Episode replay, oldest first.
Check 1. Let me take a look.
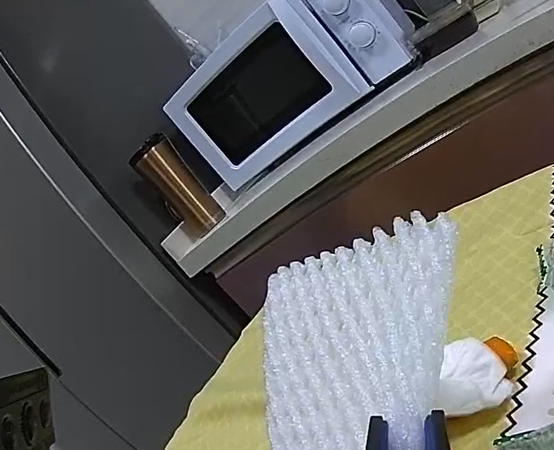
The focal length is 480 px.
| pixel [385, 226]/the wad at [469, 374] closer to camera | The wad at [469, 374]. |
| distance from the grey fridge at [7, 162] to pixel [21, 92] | 14 cm. |
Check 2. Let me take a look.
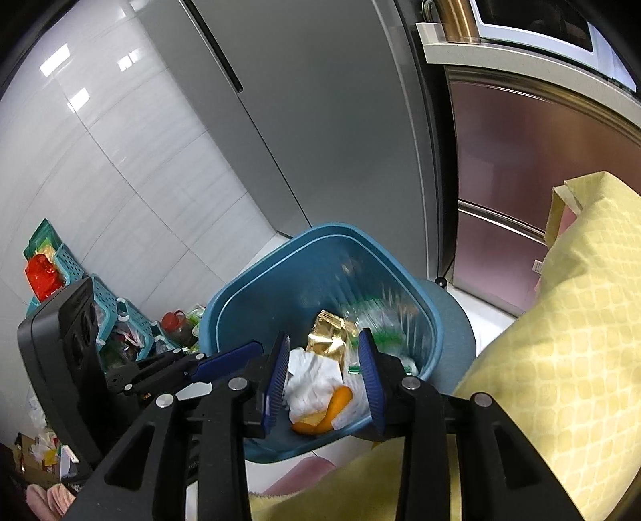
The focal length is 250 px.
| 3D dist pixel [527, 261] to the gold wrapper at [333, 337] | 54 cm. |
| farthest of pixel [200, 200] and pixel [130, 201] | Pixel [200, 200]. |
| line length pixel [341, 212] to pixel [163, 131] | 85 cm. |
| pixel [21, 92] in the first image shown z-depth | 82 cm. |
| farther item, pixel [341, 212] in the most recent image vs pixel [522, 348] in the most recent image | Pixel [341, 212] in the most recent image. |
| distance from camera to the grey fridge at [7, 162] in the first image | 80 cm. |
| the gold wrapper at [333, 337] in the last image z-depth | 31 cm. |
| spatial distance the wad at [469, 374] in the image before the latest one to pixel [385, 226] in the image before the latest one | 53 cm. |
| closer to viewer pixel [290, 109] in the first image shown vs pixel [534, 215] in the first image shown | Pixel [534, 215] in the first image shown. |
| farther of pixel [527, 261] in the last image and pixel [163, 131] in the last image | Pixel [163, 131] in the last image. |
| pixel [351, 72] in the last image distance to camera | 32 cm. |
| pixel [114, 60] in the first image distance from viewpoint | 105 cm. |
